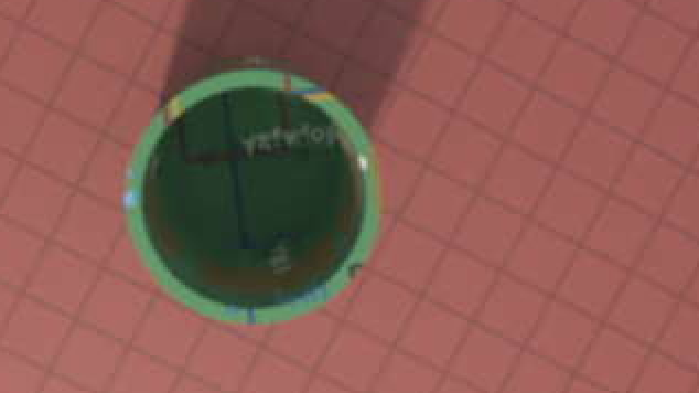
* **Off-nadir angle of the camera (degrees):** 12
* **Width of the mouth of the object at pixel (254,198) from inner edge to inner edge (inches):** 1.8
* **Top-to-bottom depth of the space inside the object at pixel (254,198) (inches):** 1.9
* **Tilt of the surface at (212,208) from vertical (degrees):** 90
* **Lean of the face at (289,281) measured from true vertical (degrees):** 1
